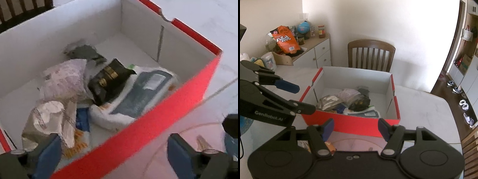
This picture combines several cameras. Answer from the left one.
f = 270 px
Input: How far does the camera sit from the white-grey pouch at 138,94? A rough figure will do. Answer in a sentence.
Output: The distance from the camera to the white-grey pouch at 138,94 is 354 millimeters.
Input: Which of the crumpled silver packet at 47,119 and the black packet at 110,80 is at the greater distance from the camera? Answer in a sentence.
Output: In this photo, of the crumpled silver packet at 47,119 and the black packet at 110,80, the more distant one is the black packet.
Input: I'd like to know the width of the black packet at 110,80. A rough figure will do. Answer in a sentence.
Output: The black packet at 110,80 measures 44 millimeters across.
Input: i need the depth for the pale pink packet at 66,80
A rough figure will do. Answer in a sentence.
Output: Measured from the camera, the pale pink packet at 66,80 is 370 millimeters away.
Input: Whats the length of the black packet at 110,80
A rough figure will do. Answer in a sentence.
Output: Physically, the black packet at 110,80 is about 63 millimeters in length.
